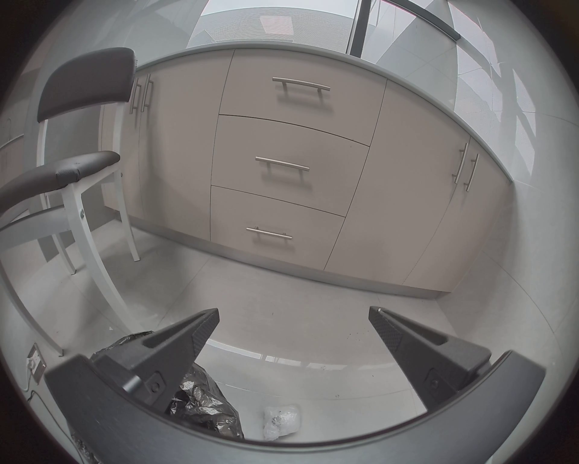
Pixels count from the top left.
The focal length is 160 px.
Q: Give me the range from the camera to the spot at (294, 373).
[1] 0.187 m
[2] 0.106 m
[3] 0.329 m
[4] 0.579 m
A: [3] 0.329 m
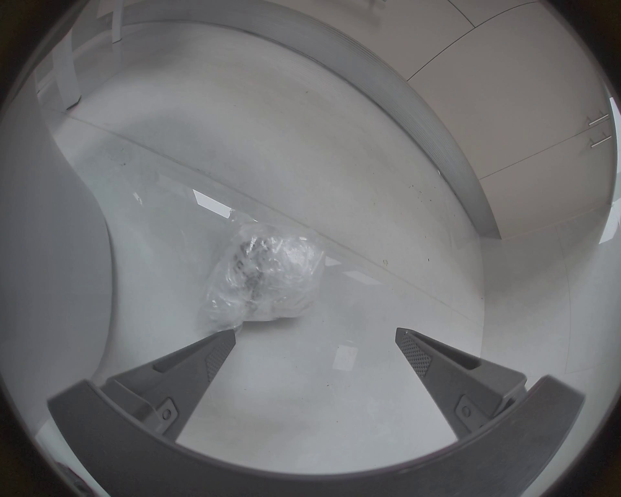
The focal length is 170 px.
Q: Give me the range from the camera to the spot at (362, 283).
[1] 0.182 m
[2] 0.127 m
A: [1] 0.182 m
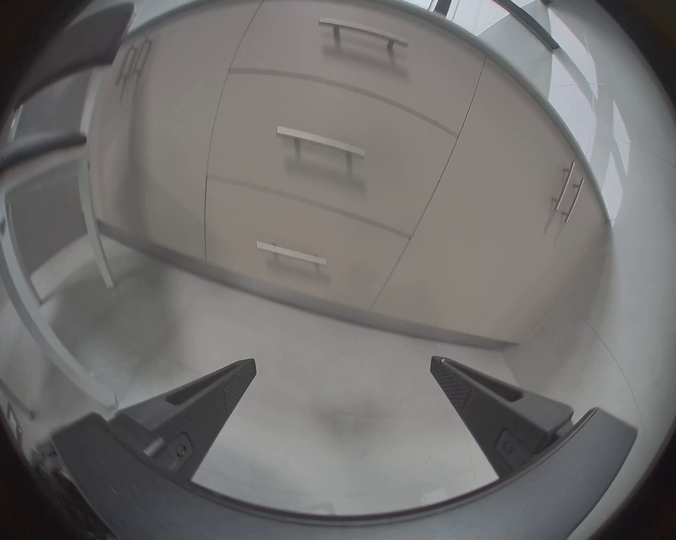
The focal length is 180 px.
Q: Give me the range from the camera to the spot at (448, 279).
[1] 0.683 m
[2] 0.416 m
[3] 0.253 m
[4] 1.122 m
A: [2] 0.416 m
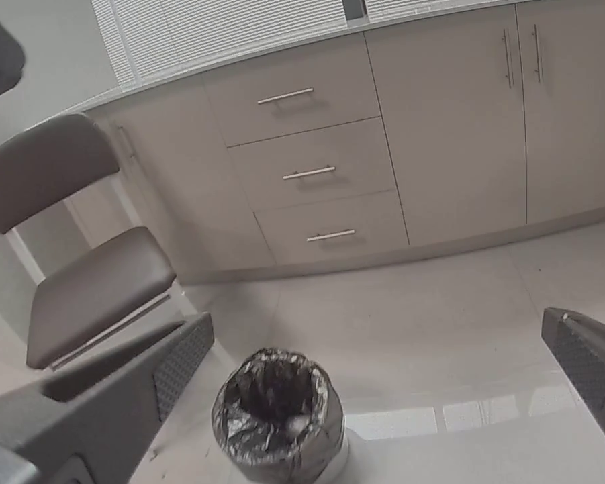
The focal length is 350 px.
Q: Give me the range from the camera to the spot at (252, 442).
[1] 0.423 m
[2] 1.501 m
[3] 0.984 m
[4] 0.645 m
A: [4] 0.645 m
